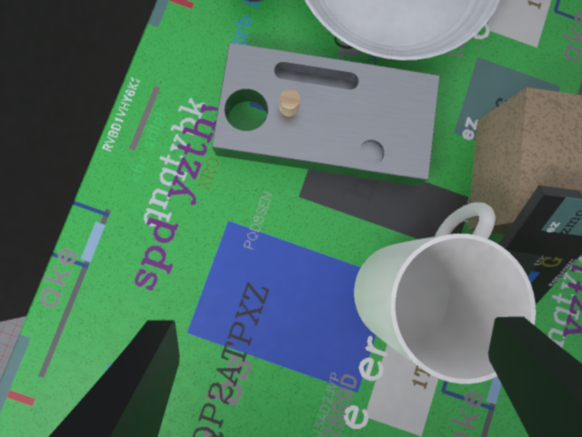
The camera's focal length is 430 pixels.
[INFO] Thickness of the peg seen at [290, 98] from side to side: 17mm
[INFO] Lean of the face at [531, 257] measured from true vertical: 39 deg
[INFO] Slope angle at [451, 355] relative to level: 90 deg
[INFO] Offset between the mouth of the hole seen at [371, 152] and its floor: 7mm
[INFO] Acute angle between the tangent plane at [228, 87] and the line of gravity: 89 deg
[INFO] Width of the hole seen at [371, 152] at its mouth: 22mm
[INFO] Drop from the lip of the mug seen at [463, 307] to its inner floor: 122mm
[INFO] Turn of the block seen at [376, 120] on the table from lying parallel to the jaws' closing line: 9 deg
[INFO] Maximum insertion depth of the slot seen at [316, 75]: 15mm
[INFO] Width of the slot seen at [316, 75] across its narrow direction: 16mm
